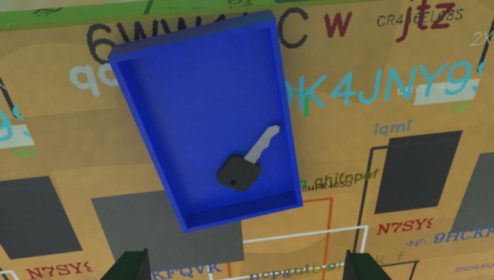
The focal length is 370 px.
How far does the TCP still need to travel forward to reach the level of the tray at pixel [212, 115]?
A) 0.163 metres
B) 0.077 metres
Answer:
B
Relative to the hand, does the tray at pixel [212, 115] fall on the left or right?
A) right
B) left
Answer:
B
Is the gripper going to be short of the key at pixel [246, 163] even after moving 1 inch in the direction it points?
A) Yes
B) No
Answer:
A
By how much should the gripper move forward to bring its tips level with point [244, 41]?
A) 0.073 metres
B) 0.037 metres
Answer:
A
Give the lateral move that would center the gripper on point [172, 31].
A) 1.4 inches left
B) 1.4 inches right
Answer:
A
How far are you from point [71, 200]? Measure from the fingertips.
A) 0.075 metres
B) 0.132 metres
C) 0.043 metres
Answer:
B
